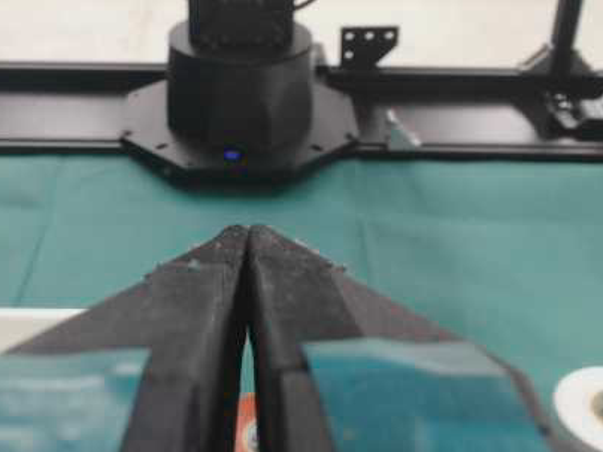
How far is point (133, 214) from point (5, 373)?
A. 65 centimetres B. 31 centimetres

A.

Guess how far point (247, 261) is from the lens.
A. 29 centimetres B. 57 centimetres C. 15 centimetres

C.

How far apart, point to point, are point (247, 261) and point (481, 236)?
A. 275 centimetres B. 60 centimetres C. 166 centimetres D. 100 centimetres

B.

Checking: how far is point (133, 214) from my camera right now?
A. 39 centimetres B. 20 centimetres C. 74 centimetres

C.

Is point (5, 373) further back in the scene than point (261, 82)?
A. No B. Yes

A.

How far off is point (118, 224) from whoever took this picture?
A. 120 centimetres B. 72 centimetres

B.

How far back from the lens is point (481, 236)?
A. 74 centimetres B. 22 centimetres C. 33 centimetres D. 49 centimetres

A.

